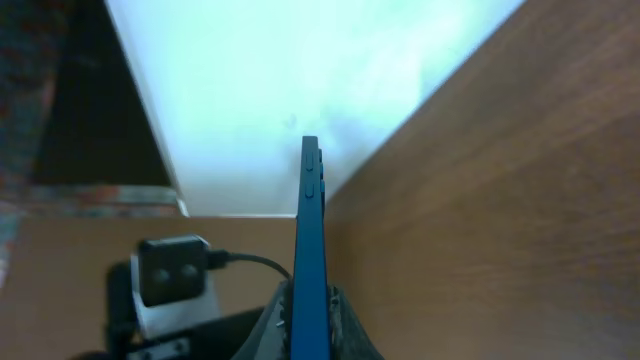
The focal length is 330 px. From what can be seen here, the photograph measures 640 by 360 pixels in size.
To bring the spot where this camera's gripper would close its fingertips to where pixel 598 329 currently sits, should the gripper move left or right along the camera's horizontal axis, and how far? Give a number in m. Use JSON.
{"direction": "right", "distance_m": 0.202}

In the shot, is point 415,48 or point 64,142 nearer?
point 415,48

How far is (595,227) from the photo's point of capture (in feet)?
0.77

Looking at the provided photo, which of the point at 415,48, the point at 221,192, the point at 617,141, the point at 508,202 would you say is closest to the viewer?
the point at 617,141

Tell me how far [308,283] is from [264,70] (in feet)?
1.16

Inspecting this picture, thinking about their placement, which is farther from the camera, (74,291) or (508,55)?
(74,291)

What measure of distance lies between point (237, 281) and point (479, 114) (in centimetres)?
70.9

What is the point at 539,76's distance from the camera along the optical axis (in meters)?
0.28

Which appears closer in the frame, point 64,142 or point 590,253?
point 590,253

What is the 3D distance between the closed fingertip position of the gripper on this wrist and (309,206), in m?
0.03

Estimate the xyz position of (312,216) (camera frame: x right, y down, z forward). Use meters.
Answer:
(-0.001, 0.012, 0.101)

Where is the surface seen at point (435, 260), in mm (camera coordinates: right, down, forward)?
(148, 102, 405)

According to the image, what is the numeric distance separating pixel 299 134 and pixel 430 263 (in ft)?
0.91

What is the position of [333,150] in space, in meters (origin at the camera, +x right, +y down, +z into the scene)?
(0.030, -0.052, 0.593)

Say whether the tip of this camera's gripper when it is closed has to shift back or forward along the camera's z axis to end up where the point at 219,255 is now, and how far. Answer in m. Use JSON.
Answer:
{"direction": "forward", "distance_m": 0.164}

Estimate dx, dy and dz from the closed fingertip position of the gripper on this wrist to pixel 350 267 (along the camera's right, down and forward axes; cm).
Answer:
(6.8, 14.5, 56.3)

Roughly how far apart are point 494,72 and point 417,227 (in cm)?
21.5

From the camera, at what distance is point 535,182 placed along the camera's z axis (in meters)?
0.28

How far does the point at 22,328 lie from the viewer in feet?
2.20

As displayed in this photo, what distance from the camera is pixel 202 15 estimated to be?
0.31 m

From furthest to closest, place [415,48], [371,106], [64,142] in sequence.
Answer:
1. [64,142]
2. [371,106]
3. [415,48]

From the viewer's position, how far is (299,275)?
0.267 ft

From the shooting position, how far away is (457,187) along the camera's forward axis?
37.5cm

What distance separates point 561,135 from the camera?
263mm

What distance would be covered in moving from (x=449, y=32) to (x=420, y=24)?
3.7cm

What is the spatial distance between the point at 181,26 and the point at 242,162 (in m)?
0.31

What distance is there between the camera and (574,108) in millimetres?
254
